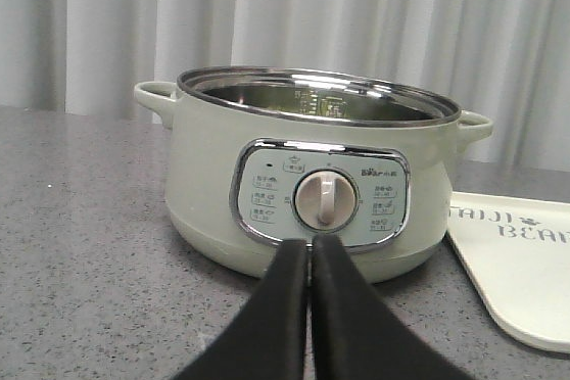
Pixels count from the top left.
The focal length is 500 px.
The cream-white tray — depth?
1. 0.44 metres
2. 1.90 metres
3. 0.72 metres
4. 1.17 metres
1

Left/right offset of the cream-white tray with respect to the end effector?
1. left: 0.22 metres
2. right: 0.22 metres
2

